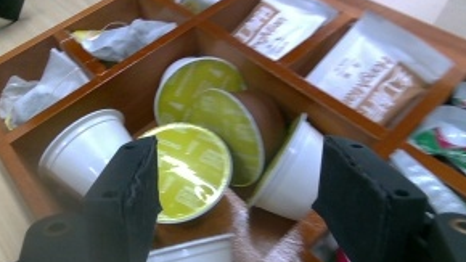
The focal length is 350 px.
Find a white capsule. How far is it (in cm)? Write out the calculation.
Position in the image: (288, 171)
Edge pixels: (274, 213), (320, 134)
Size in the image = √((320 - 274)² + (213 - 134)²) = 91 px
Real size ≈ 4.1 cm
Distance from the camera = focal length × real size / size in the image = 350 × 4.1 / 91 = 15.8 cm
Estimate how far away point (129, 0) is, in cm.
23.9
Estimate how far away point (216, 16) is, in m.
0.214
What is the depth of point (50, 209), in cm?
14.3
